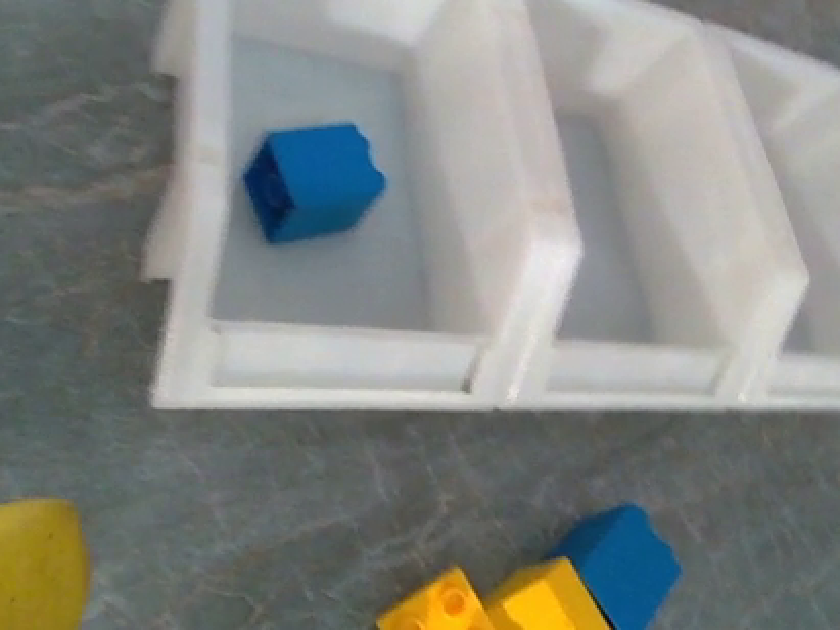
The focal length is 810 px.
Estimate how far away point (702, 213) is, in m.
0.37
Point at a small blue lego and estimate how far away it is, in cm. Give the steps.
Location: (313, 181)
Endpoints: (248, 193), (376, 168)
Size in pixels = sqrt((376 - 248)^2 + (193 - 168)^2) = 130 px
Actual size: about 5.0 cm
Distance = focal length * actual size / size in pixels = 810 * 5.0 / 130 = 31.2 cm
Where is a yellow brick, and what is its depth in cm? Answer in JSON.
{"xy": [544, 614], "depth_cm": 26.5}
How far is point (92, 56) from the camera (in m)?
0.31
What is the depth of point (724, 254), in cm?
35.1
